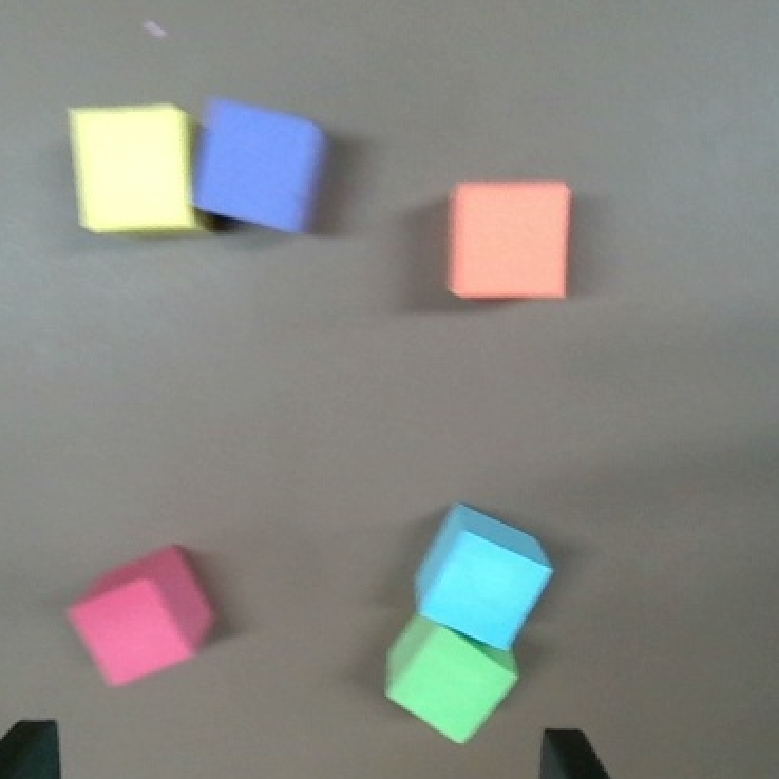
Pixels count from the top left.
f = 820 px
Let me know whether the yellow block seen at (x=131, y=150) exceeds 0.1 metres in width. no
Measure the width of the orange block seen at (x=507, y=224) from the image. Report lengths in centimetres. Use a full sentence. Measured across, the orange block seen at (x=507, y=224) comes to 6.4 centimetres.
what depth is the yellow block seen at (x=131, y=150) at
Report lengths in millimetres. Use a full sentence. The depth of the yellow block seen at (x=131, y=150) is 444 millimetres.
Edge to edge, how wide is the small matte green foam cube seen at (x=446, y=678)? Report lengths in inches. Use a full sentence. The real width of the small matte green foam cube seen at (x=446, y=678) is roughly 3.0 inches.
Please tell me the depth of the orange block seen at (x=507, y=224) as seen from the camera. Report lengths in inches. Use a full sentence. The z-distance from the camera to the orange block seen at (x=507, y=224) is 17.4 inches.
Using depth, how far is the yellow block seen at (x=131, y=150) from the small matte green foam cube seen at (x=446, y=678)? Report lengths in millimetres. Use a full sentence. In the real scene, the yellow block seen at (x=131, y=150) and the small matte green foam cube seen at (x=446, y=678) are separated by 357 millimetres, point to point.
